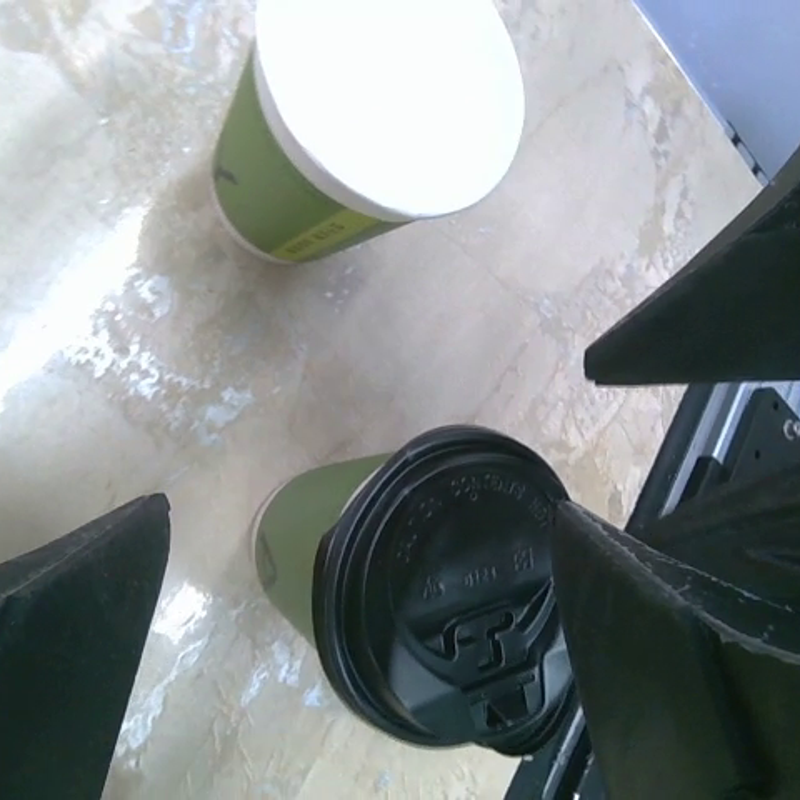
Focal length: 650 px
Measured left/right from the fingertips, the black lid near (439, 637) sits 2.1cm right.
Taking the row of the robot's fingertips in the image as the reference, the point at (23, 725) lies below it.
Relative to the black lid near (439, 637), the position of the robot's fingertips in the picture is higher.
